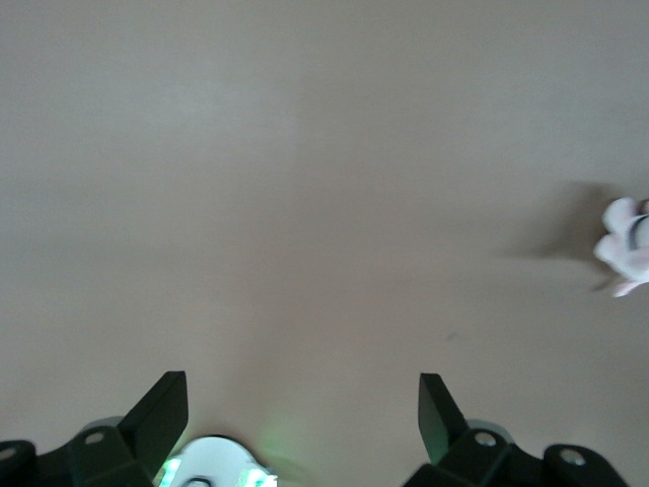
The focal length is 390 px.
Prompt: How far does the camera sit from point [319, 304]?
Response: 64.9 centimetres

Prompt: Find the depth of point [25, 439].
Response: 74.7 centimetres

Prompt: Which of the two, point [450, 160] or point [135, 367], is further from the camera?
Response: Point [135, 367]

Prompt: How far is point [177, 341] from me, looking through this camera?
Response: 68.1 centimetres

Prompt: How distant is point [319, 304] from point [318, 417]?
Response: 21.4 centimetres

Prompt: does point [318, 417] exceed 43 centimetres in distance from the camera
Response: Yep

